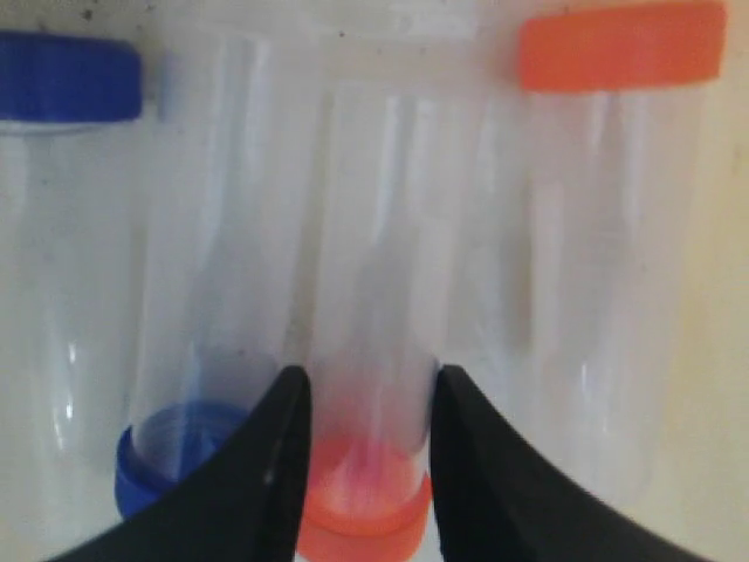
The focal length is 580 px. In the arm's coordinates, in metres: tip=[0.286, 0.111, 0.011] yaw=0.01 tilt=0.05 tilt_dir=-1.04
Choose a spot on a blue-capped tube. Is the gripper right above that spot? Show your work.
Blue-capped tube: pixel (200, 353)
Going straight down, the gripper lands at: (370, 410)
Error right in the picture ≈ -0.036 m
Error up in the picture ≈ 0.008 m
Picture right, in the arm's axes = (cos(yaw), sin(yaw)) = (cos(0.01), sin(0.01)) = (1.000, 0.010)
Picture up, in the arm's axes = (-sin(yaw), cos(yaw)) = (-0.010, 1.000)
Move = error right × picture right + error up × picture up = -0.036 × (1.000, 0.010) + 0.008 × (-0.010, 1.000) = (-0.036, 0.008) m
Target = tip + move = (0.286, 0.111) + (-0.036, 0.008) = (0.250, 0.119) m
Length of the move = √((-0.036)² + 0.008²) = 0.037 m
Lined up (within 0.02 m)? 0.037 ≥ 0.02, so no
